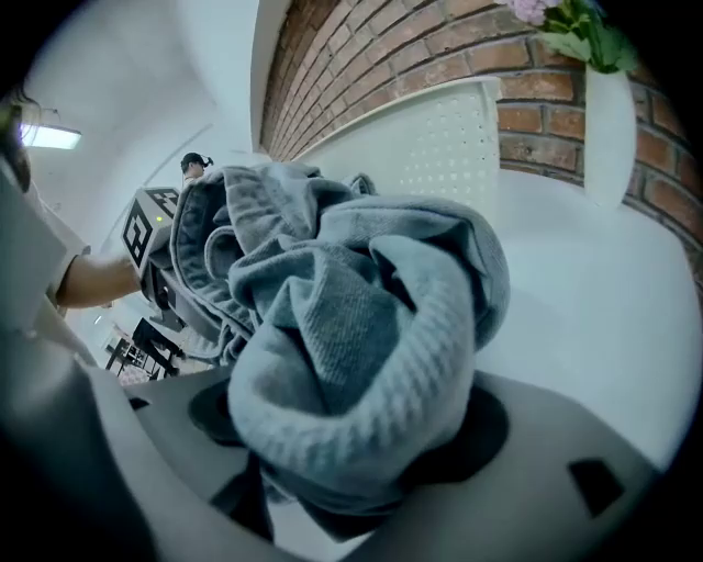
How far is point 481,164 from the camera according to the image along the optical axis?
193mm

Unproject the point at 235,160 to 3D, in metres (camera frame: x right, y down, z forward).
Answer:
(-1.376, -1.538, 1.618)

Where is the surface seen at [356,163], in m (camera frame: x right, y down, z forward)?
(0.036, -0.331, 0.406)

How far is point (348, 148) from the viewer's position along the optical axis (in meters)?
0.39

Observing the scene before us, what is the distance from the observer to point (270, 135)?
45.85 inches

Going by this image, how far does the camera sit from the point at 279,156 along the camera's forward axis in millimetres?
1414

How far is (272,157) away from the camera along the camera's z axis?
1637 mm

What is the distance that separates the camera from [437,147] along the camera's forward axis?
0.781 feet

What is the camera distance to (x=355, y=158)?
0.40 metres

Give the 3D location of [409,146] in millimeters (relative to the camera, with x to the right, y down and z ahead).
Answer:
(136, -280, 275)

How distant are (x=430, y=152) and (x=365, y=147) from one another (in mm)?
172

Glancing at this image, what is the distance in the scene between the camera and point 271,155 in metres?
1.60

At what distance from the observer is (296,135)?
2.780ft
